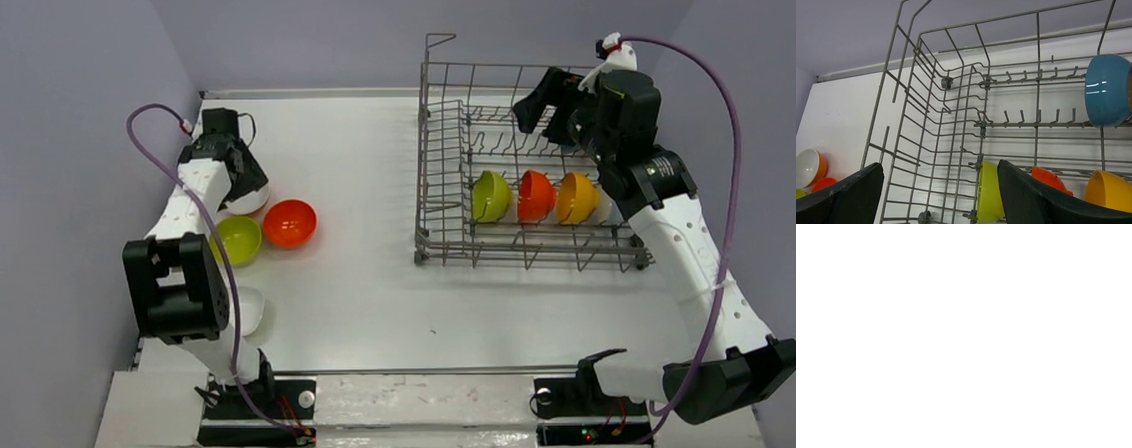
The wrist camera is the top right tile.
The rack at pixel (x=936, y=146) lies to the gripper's left.
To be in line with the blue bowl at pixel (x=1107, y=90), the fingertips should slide 0.220 metres to the right.
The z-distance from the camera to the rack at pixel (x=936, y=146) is 0.529 metres.
